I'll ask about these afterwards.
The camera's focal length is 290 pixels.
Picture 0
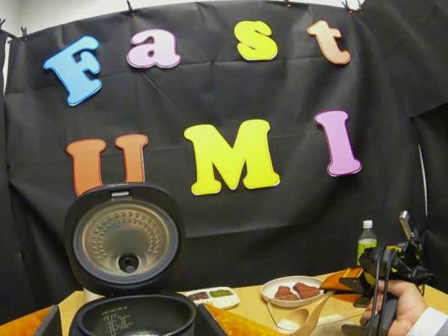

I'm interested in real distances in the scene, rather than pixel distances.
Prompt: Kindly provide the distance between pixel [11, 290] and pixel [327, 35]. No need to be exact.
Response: Approx. 189 cm.

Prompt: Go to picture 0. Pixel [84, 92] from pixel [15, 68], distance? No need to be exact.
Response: Approx. 39 cm.

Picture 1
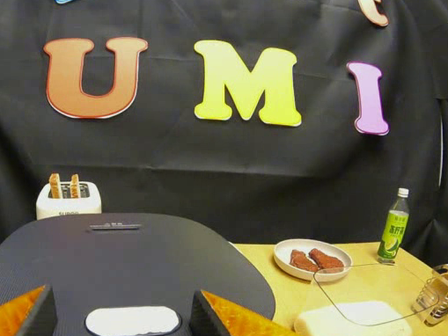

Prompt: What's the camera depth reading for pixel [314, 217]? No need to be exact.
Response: Approx. 94 cm.

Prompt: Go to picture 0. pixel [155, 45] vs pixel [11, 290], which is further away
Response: Pixel [155, 45].

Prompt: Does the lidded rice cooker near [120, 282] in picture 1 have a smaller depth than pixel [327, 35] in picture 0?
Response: Yes.

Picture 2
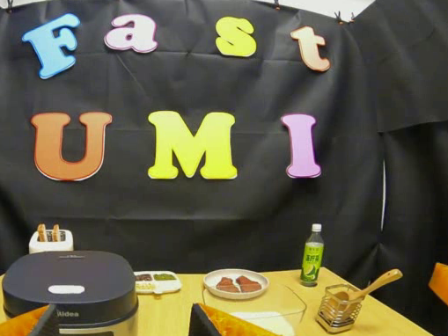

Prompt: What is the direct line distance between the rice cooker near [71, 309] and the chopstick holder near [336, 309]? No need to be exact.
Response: Approx. 54 cm.

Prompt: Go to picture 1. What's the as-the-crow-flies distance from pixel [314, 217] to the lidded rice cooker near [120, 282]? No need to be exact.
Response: Approx. 88 cm.

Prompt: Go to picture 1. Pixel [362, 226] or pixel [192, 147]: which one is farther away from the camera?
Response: Pixel [362, 226].

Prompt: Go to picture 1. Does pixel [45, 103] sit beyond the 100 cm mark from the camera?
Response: No.

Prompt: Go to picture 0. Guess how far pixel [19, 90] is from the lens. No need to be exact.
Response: Approx. 93 cm.

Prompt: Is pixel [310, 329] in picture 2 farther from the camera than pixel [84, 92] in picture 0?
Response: No.

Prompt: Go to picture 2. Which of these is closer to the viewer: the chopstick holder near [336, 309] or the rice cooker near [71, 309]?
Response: The rice cooker.

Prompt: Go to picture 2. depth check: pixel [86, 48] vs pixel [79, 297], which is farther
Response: Pixel [86, 48].

